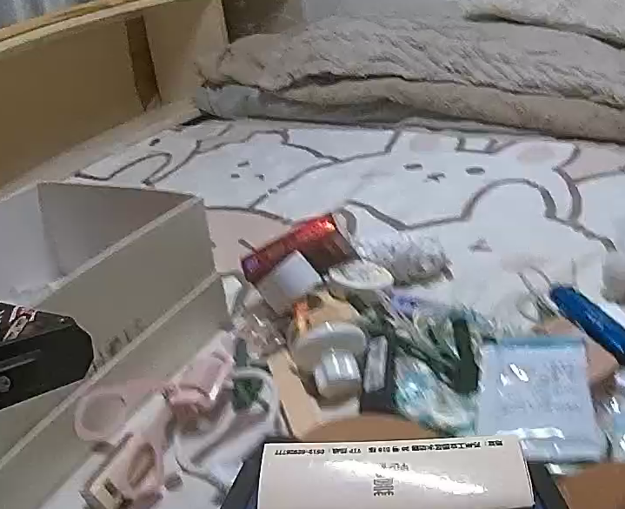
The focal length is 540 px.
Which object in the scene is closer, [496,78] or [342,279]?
[342,279]

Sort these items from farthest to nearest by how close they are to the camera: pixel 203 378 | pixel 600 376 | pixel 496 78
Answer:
pixel 496 78 > pixel 203 378 > pixel 600 376

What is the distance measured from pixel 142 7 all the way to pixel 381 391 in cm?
93.2

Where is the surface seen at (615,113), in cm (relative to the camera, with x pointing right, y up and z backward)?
(45.7, 23.8, -72.5)

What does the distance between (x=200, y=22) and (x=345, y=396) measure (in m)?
1.07

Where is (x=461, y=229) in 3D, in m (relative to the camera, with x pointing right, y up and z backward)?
(0.149, 0.027, -0.528)

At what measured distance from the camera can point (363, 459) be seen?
10.2 cm

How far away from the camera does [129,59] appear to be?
4.067ft

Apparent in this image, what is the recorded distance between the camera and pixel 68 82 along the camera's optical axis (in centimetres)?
109.6

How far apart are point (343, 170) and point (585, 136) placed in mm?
380

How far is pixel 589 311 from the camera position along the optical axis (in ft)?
1.10

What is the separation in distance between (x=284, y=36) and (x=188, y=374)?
927 millimetres

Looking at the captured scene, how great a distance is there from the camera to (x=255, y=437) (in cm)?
32.9

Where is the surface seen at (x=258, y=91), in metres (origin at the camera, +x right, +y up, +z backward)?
(-0.112, 0.322, -1.031)

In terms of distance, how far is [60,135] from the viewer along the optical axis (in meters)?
1.10

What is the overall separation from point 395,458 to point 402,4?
4.487ft

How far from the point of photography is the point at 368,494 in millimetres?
96

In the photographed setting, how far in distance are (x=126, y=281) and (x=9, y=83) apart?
0.88 meters

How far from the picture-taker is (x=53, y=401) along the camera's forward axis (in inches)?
12.22

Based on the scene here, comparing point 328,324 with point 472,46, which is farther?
point 472,46

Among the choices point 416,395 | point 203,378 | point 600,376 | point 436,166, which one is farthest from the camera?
point 436,166

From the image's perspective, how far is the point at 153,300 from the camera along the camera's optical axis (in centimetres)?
38.8
